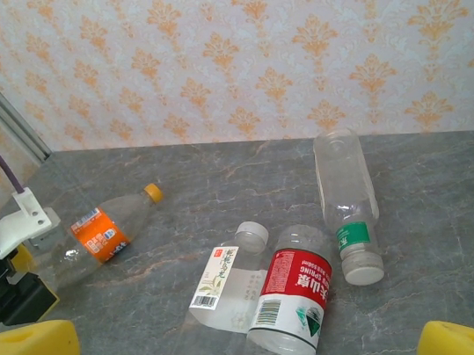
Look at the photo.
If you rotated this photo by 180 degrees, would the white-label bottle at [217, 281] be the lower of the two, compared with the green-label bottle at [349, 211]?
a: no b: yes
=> a
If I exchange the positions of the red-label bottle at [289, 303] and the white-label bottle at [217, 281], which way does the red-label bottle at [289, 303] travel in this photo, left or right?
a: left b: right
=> a
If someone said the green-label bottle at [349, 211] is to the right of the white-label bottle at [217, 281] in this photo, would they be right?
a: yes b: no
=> a
